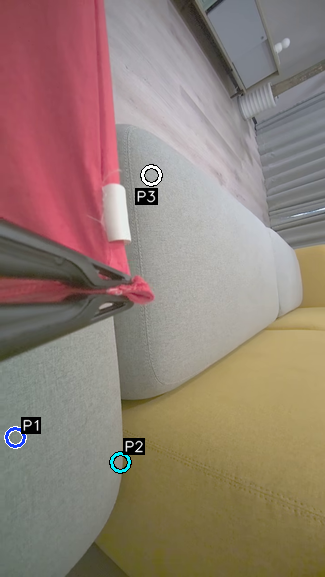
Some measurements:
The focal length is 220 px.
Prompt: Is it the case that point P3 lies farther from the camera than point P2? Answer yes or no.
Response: Yes.

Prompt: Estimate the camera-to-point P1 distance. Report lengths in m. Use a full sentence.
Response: The estimated depth of point P1 from the camera is 0.19 meters.

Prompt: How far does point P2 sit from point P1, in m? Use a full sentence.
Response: Point P1 and point P2 sit about 0.18 meters from each other.

